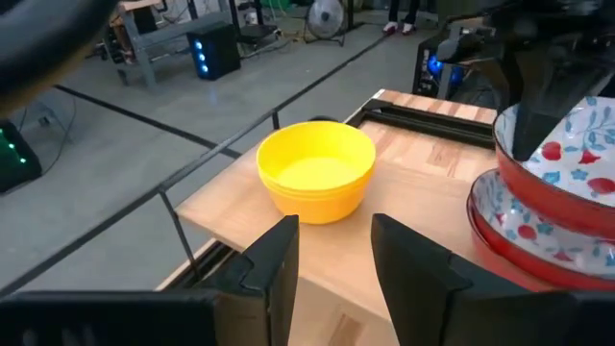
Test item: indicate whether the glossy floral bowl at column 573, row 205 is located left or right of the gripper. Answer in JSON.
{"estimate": "right"}
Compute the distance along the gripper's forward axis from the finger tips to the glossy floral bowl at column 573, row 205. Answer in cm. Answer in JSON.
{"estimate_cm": 5.4}
